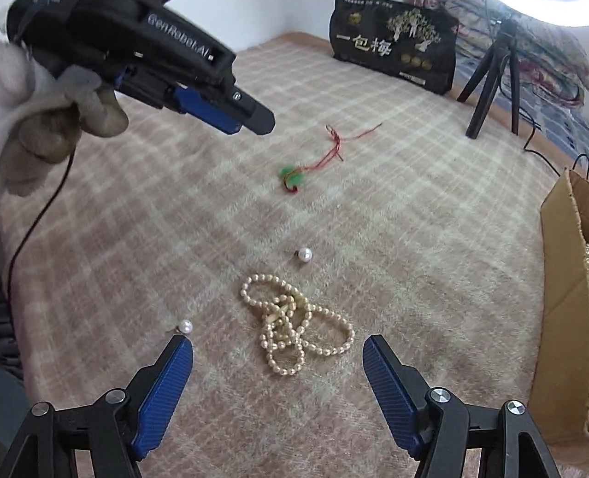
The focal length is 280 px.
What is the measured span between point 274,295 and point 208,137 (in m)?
0.201

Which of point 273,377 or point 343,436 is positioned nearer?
point 343,436

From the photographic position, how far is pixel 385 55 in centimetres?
40.4

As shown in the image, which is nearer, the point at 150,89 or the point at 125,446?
the point at 125,446

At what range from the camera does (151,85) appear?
163mm

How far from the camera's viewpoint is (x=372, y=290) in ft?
0.570

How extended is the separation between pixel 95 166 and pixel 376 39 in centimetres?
48.3

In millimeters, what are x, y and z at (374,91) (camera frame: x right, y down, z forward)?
(119, -220, 370)

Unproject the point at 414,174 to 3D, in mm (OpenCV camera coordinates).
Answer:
(113, -62, 247)

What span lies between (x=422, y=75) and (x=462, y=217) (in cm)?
31.8

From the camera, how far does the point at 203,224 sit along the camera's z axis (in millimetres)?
211

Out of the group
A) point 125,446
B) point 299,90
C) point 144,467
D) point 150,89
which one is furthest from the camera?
point 299,90

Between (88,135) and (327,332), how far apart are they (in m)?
0.435

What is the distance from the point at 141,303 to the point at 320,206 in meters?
0.150

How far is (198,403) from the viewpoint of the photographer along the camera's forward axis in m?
0.132

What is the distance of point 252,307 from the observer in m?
0.168

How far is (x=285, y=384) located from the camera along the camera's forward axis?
5.48 inches

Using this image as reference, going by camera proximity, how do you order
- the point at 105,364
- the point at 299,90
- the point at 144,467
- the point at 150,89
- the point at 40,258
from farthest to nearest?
the point at 299,90 → the point at 40,258 → the point at 150,89 → the point at 105,364 → the point at 144,467

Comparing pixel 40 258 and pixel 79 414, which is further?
pixel 40 258

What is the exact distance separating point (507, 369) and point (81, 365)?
0.289m

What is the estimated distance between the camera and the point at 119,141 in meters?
0.305

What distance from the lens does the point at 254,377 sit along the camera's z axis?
0.142 metres

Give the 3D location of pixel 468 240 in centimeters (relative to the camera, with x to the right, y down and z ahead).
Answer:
(14.1, -0.2, 19.9)
